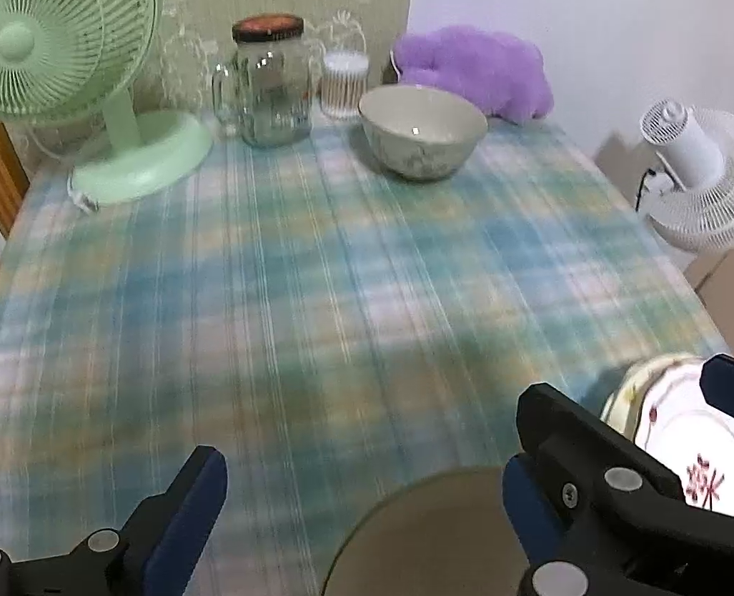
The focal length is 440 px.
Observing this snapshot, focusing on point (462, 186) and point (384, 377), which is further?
point (462, 186)

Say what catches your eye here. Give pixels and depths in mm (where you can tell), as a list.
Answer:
- purple plush [472, 65]: 487 mm
- floral bowl [422, 131]
- cotton-swab tub [344, 83]: 471 mm
- glass jar [273, 81]
- white floor fan [707, 180]: 564 mm
- green desk fan [71, 51]: 236 mm

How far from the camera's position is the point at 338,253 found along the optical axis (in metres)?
0.363

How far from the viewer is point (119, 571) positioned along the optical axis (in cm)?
6.2

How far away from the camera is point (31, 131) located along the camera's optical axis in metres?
0.442

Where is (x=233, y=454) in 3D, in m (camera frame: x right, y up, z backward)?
(-0.083, -0.096, -0.251)

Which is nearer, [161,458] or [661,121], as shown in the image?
[161,458]

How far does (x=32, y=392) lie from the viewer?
259 millimetres

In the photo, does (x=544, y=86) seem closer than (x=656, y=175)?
Yes

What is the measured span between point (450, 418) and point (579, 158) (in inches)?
16.45

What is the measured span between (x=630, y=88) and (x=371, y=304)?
2.301 feet

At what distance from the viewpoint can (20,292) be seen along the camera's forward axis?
31.6cm

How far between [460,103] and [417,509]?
1.310 feet

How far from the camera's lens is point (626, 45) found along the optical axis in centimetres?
56.6

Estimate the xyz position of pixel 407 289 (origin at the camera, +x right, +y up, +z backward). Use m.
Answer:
(0.032, 0.007, -0.344)

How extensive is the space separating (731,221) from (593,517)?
744 millimetres

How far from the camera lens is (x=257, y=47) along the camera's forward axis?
367mm

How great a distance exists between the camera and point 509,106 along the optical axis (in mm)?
526
